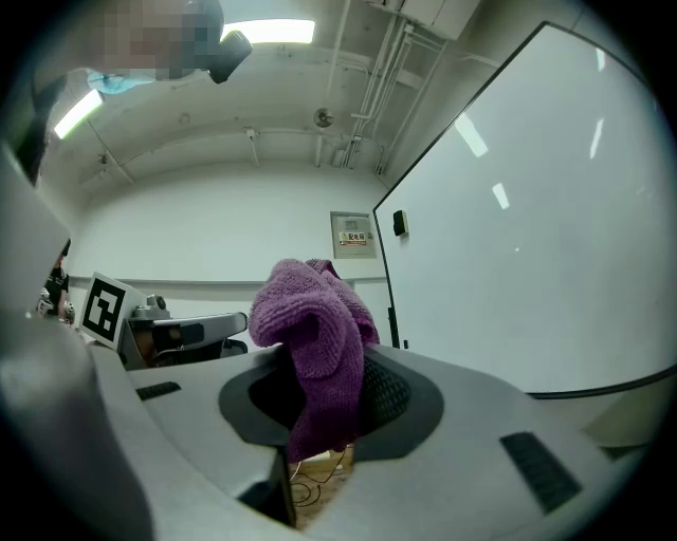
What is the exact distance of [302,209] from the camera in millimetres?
1634

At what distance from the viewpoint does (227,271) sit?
1.301 meters

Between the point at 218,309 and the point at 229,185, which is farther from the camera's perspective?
the point at 229,185

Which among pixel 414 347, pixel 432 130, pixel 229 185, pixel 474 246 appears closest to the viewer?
pixel 474 246

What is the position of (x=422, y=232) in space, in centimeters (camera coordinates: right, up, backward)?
(35.6, 12.9, -58.0)

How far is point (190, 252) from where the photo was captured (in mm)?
1278

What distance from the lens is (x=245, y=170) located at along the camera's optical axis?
170.2 cm

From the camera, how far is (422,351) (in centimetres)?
53.5

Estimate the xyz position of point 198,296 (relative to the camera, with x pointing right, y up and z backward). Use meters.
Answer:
(-1.294, -0.299, -1.247)

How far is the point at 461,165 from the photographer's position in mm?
396

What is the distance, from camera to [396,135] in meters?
1.515

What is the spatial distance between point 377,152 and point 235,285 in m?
2.288

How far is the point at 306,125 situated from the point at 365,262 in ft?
5.636

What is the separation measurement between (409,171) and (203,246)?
5.885 feet

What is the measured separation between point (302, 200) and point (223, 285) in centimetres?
120.0

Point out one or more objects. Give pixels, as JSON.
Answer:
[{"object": "cloth", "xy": [316, 339]}]

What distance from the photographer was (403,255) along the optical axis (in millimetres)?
680

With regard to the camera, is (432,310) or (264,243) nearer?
(432,310)
